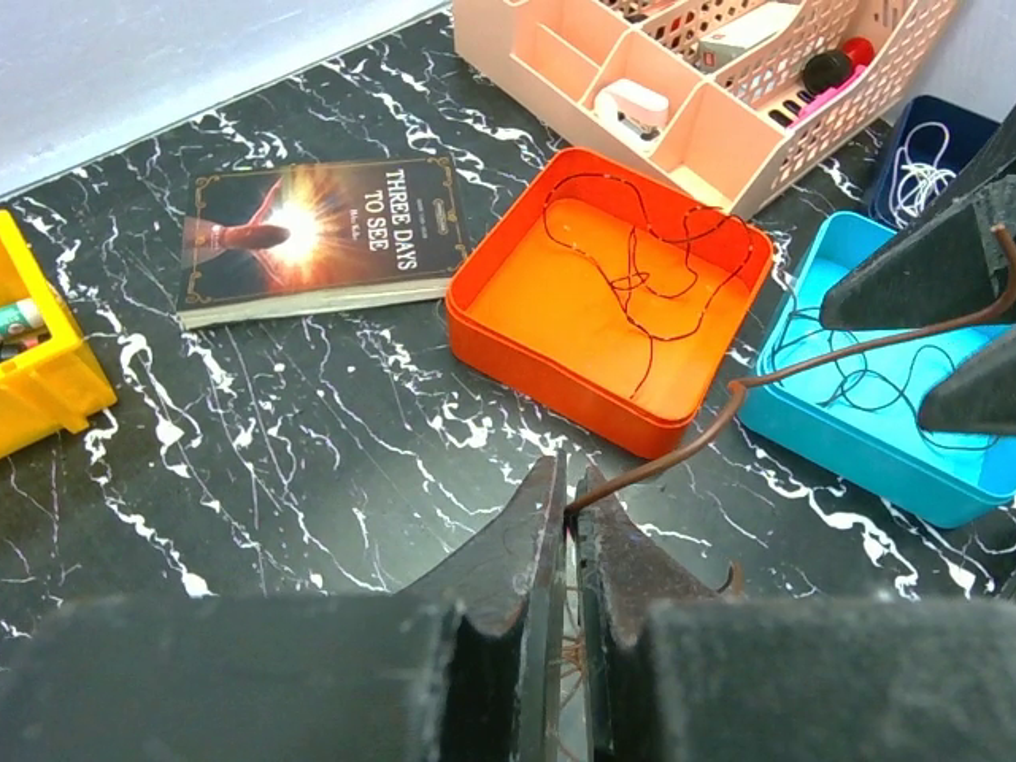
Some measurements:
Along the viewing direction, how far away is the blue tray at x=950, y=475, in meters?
0.43 m.

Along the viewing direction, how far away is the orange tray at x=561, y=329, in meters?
0.51 m.

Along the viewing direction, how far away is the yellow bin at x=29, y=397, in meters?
0.39 m.

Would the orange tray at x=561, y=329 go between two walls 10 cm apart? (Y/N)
N

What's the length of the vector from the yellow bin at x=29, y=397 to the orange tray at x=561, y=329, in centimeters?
Looks like 33 cm.

